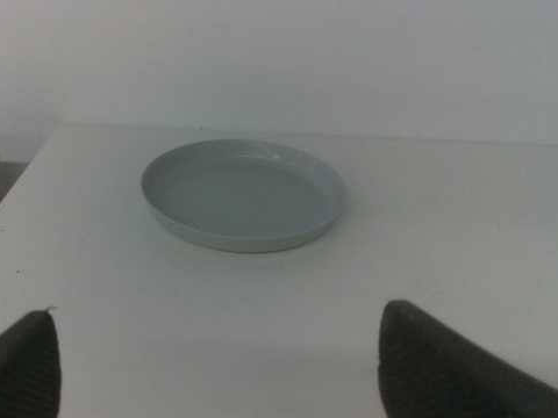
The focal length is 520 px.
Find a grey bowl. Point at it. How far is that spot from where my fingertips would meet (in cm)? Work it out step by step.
Where the fingertips would meet: pixel (224, 338), depth ~ 11.9 cm
Grey bowl: pixel (244, 195), depth ~ 48.4 cm
Ahead = object depth - fingertip depth = 48.4 - 11.9 = 36.5 cm
Right of the fingertips ~ 3.0 cm
Down from the fingertips ~ -4.4 cm
Distance = sqrt(ahead**2 + right**2 + down**2) = sqrt(36.5**2 + 3.0**2 + (-4.4)**2) = 36.9 cm
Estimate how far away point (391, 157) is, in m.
0.568
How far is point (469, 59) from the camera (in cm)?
56.3
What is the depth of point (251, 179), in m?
0.511
